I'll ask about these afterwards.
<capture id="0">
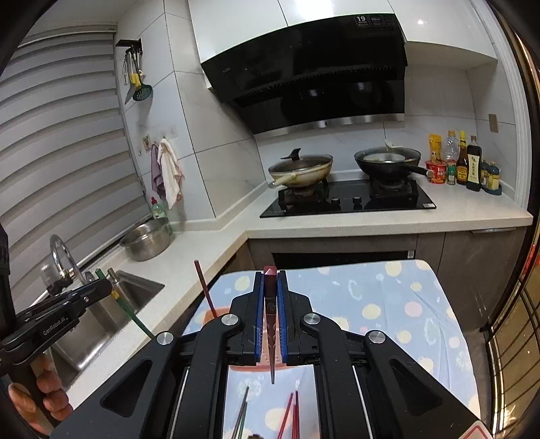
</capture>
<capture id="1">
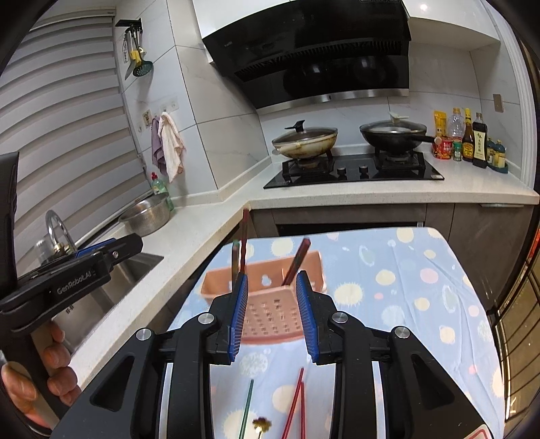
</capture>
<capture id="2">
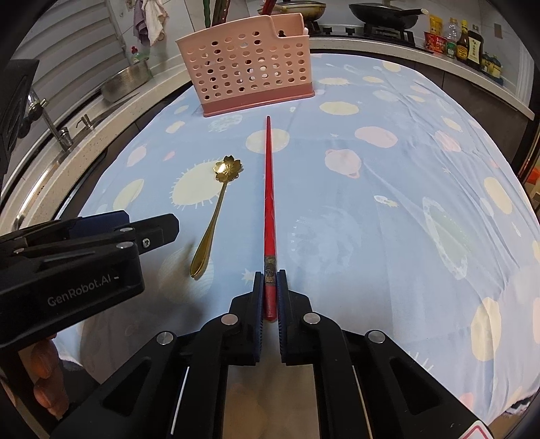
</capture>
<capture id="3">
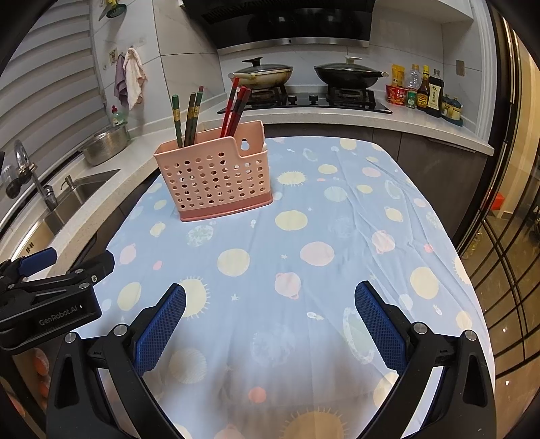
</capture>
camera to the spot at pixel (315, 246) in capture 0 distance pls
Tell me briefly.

Maybe 0.782 m.

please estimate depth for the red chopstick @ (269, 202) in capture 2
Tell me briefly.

Roughly 0.159 m.

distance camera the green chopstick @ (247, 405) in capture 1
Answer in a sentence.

The green chopstick @ (247, 405) in capture 1 sits about 0.236 m away.

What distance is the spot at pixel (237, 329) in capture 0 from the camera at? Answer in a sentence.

I'd say 0.071 m.

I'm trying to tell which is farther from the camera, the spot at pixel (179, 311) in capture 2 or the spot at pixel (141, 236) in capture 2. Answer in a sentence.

My answer is the spot at pixel (179, 311) in capture 2.

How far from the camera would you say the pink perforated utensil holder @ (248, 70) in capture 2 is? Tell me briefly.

About 0.239 m from the camera.

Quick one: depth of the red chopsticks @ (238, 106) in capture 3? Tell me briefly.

Maybe 0.256 m.

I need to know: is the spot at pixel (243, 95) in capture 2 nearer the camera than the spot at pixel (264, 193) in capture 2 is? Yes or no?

No

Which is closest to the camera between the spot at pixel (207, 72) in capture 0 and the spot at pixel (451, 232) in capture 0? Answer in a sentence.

That's the spot at pixel (451, 232) in capture 0.

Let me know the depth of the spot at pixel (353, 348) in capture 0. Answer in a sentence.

I'd estimate 0.062 m.

